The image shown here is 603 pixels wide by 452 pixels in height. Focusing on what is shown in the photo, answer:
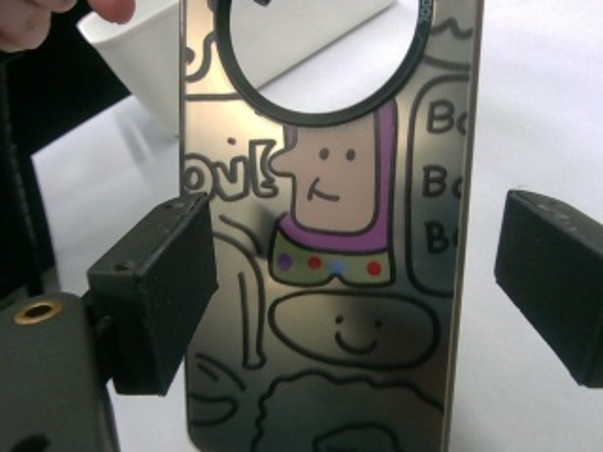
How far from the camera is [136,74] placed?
314 mm

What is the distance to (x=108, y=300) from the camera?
6.9 centimetres

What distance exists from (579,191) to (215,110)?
0.182m

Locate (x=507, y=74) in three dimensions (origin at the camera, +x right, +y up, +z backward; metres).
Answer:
(0.142, 0.105, -0.272)

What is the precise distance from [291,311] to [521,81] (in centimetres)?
24.7

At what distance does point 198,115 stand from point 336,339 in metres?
0.065

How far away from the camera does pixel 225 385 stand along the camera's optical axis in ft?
0.348

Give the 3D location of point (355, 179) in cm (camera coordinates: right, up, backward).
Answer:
(1.3, 1.1, -9.4)

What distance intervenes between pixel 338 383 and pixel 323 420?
1.1 cm

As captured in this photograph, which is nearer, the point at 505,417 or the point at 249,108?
the point at 249,108

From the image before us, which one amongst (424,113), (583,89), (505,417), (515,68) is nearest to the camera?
(424,113)

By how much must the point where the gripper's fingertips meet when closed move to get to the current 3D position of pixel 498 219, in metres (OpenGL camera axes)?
(0.082, 0.012, -0.086)

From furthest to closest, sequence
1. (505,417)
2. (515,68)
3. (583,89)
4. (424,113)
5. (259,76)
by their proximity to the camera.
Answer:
(259,76) → (515,68) → (583,89) → (505,417) → (424,113)

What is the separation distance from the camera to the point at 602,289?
0.064m

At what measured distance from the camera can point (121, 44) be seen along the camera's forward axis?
29.7 cm

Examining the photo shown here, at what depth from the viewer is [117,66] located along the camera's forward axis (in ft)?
1.015

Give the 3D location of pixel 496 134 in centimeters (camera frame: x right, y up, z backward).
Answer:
(11.7, 5.5, -23.7)

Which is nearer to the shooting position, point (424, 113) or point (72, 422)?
point (72, 422)

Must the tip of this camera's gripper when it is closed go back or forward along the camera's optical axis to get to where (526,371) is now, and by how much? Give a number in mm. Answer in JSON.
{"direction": "forward", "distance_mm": 36}

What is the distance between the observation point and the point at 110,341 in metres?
0.069

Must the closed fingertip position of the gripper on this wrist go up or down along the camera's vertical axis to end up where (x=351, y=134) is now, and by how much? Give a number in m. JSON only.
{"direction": "up", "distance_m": 0.030}

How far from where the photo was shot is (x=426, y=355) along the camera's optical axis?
9.7cm

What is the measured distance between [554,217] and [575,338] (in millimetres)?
23

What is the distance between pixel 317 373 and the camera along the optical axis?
4.05 inches

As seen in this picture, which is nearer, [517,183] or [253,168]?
[253,168]

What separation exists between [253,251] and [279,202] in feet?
0.045

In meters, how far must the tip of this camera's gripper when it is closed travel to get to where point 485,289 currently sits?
0.094
